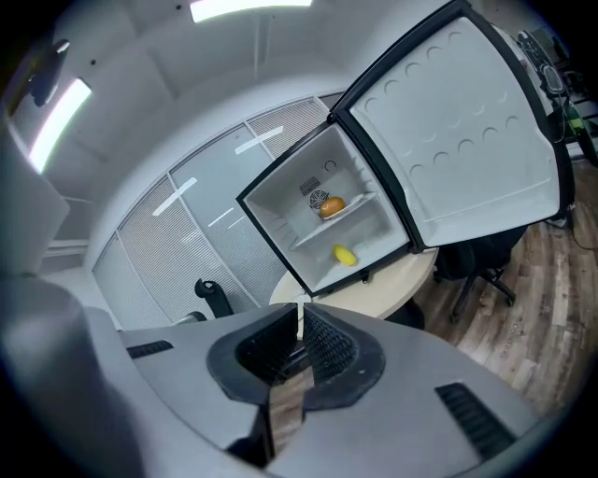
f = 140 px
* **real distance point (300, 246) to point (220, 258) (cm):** 110
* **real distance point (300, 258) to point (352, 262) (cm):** 19
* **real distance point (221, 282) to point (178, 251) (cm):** 57
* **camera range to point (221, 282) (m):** 1.29
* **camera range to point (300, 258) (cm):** 52
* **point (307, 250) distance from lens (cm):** 59
